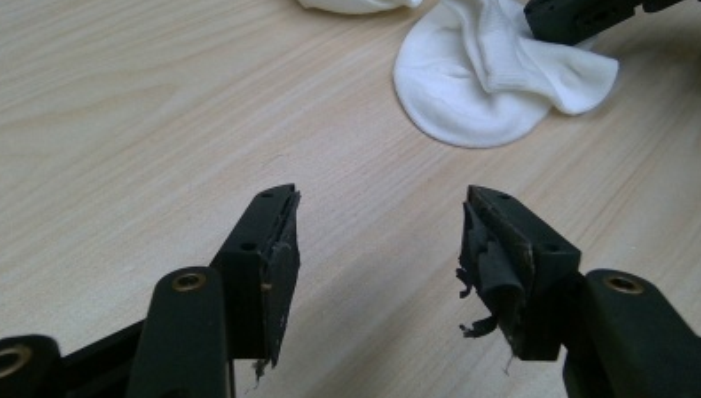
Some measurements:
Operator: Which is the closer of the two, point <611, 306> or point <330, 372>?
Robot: point <611, 306>
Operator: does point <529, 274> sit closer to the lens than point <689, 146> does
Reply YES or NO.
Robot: YES
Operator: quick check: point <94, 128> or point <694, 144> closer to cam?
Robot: point <94, 128>
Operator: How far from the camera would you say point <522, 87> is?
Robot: approximately 16.6 cm
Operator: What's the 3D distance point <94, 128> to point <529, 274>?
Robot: approximately 16.4 cm
